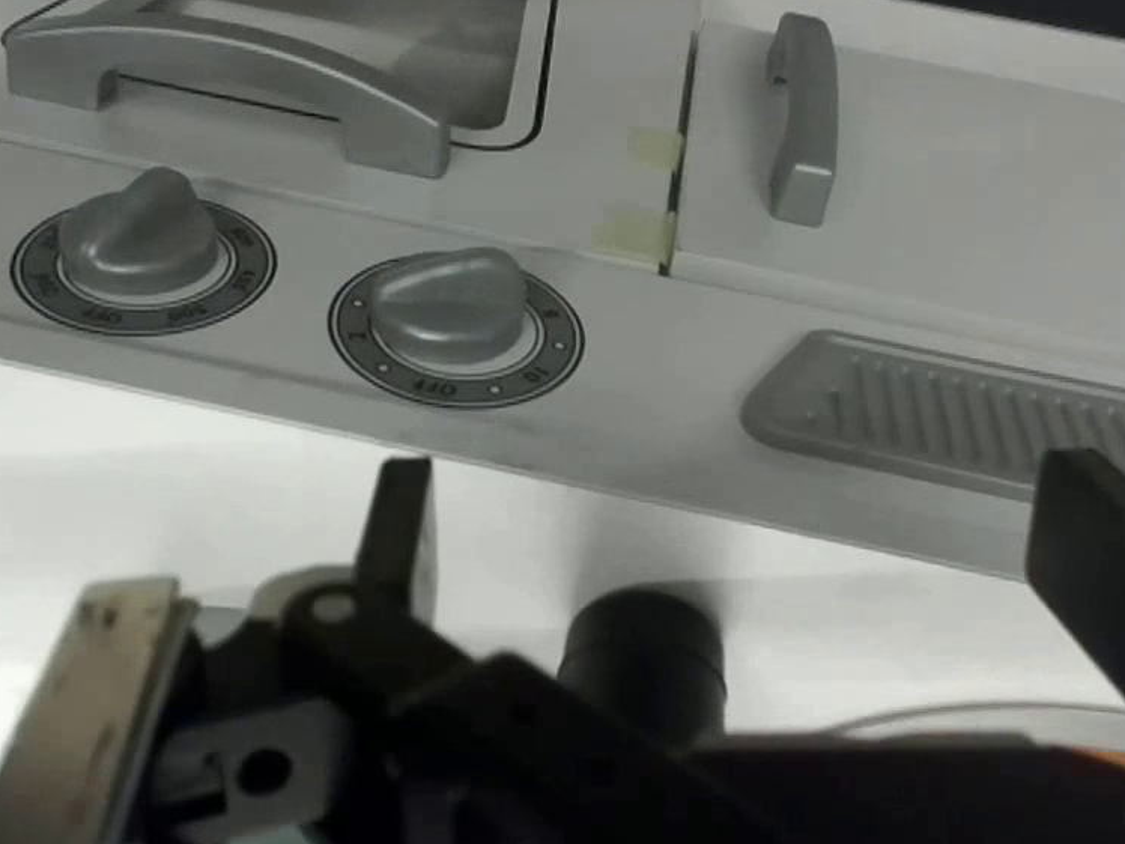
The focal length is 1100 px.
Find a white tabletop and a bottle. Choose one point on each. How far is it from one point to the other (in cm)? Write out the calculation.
White tabletop: pixel (874, 620), depth ≈ 22.3 cm
Bottle: pixel (644, 667), depth ≈ 21.3 cm
Offset across the image ≈ 4.8 cm
Depth offset = 22.3 - 21.3 = 1.0 cm
Distance = √(offset across the image² + depth offset²) = √(4.8² + 1.0²) = 4.9 cm
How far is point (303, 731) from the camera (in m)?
0.106
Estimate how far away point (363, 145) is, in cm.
30.4
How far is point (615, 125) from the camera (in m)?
0.340
